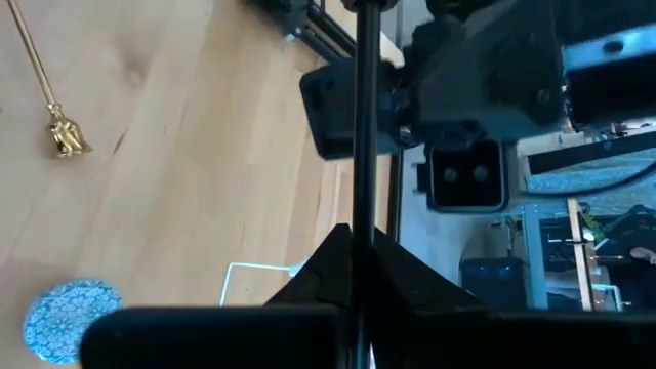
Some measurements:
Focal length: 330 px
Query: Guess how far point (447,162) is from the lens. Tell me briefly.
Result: In this image, the depth of point (447,162) is roughly 21.7 centimetres.
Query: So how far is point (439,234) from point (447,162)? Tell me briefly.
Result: The actual distance between point (439,234) and point (447,162) is close to 258.4 centimetres.
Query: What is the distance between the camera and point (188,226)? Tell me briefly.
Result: Looking through the camera, point (188,226) is about 37.5 centimetres away.
